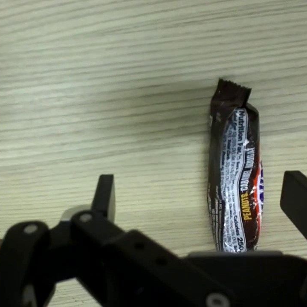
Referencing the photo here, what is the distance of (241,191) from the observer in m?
0.210

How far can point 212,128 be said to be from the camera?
0.687 feet

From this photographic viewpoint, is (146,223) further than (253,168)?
Yes

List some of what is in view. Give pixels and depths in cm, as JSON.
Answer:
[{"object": "table", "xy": [35, 107], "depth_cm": 21.1}, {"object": "candy bar", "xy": [235, 170], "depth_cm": 20.6}]

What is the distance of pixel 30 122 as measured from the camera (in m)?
0.214

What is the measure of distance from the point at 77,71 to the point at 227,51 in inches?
3.88

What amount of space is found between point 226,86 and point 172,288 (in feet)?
0.510

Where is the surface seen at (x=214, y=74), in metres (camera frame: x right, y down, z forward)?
(0.041, -0.052, 0.209)

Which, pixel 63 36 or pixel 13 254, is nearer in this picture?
pixel 13 254

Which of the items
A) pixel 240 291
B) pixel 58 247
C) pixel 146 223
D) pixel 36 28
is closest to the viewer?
pixel 240 291

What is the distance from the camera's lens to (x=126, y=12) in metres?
0.194

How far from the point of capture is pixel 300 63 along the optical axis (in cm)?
20.9

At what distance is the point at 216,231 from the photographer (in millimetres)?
223

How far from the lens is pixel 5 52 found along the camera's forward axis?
199 millimetres

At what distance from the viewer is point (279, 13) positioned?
19.9 cm

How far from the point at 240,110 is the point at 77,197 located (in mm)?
133

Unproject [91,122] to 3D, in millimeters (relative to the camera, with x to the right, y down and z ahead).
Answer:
(-43, -22, 216)

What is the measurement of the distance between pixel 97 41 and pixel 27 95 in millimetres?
60
